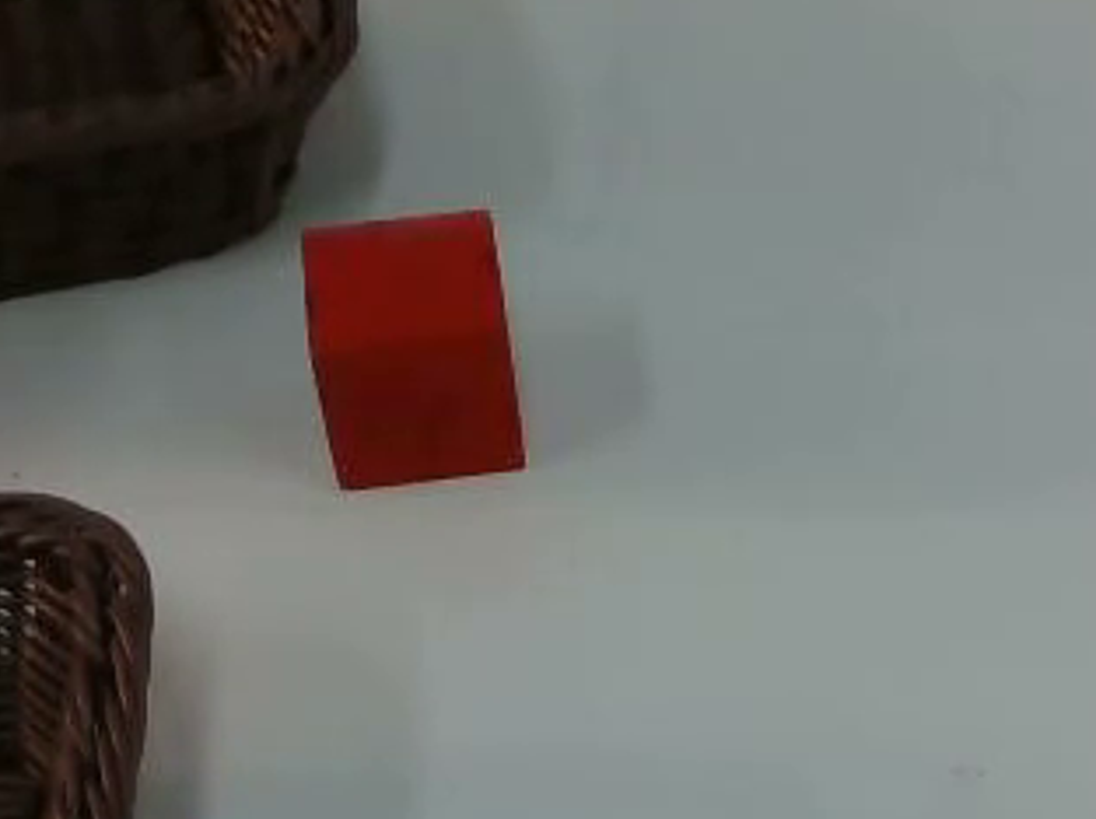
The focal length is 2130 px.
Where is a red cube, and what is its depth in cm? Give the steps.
Location: (404, 292)
Edge pixels: (395, 222), (427, 476)
Size in pixels = sqrt((427 - 395)^2 + (476 - 222)^2) = 256 px
Physical size: about 6.5 cm
Depth = focal length * physical size / size in pixels = 2130 * 6.5 / 256 = 54.1 cm
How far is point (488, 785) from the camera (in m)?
0.492
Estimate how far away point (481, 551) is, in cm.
54.1
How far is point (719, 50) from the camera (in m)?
0.678
